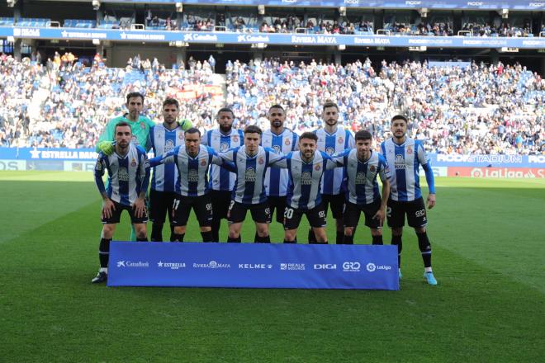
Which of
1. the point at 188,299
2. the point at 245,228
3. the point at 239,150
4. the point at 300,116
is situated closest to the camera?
the point at 188,299

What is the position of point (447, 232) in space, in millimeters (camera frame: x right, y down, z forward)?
(3222, 937, 11602)

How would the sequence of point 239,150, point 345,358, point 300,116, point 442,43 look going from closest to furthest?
1. point 345,358
2. point 239,150
3. point 300,116
4. point 442,43

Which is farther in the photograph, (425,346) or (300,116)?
(300,116)

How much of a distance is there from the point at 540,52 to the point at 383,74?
13150 millimetres

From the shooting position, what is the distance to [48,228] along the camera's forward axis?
10977 mm

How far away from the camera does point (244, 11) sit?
43.7m

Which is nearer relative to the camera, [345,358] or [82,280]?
[345,358]

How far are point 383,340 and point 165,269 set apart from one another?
2.71 meters

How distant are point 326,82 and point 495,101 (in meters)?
10.5

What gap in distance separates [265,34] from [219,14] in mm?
4329

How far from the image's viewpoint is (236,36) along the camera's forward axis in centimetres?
4128

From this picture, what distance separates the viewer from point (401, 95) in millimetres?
38594

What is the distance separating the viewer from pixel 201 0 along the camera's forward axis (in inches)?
1619

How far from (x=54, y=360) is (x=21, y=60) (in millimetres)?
41011

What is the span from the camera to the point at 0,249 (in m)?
8.74

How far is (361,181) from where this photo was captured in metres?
7.18

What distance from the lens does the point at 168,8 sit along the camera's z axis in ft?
140

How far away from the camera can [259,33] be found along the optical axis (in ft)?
136

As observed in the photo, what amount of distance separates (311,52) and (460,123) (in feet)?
41.5

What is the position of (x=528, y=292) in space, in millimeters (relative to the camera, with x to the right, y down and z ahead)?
(2711, 1174, 6648)

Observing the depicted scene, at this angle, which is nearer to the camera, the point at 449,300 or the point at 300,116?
the point at 449,300

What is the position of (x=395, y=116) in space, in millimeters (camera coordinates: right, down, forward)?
(1446, -759, 7363)
